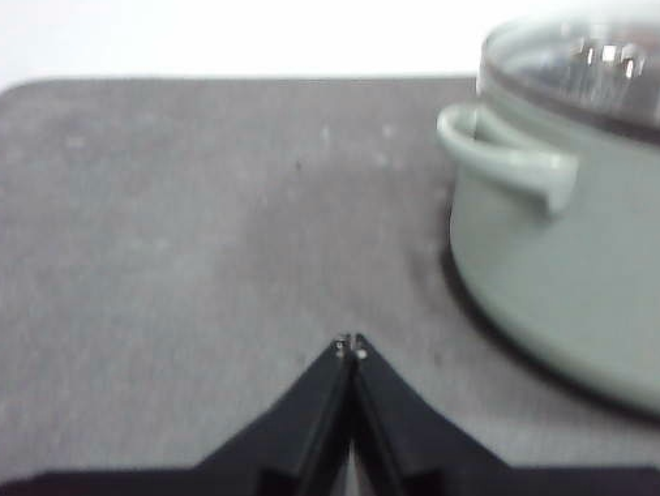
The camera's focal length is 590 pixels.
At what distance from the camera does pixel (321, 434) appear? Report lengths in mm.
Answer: That's 89 mm.
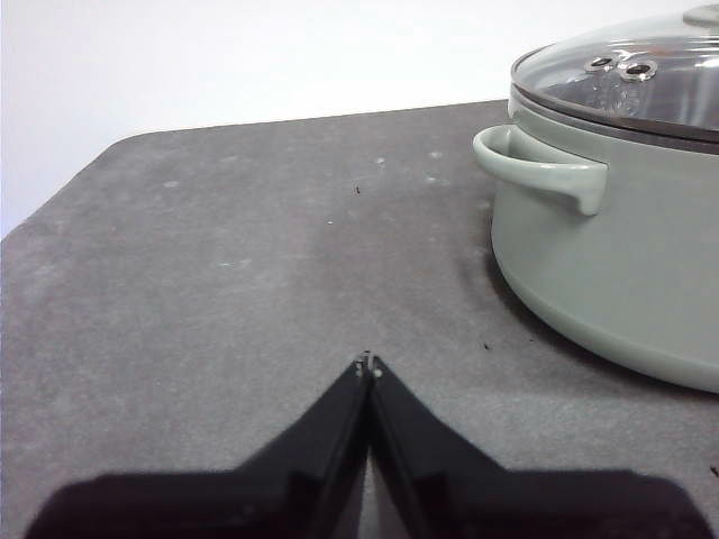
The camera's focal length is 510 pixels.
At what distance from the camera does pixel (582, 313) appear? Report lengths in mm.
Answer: That's 267 mm.
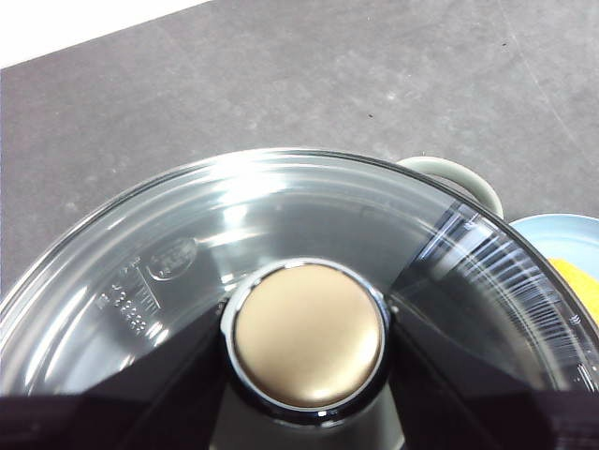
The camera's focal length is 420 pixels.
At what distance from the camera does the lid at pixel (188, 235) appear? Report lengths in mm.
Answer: That's 177 mm.
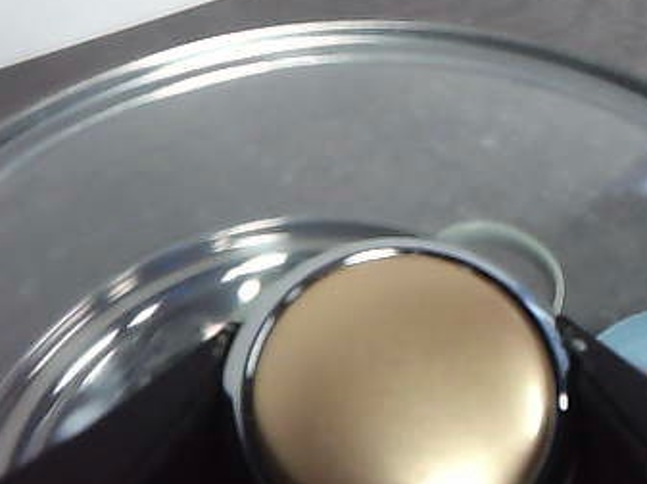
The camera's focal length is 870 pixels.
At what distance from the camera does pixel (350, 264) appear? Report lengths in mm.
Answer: That's 117 mm.
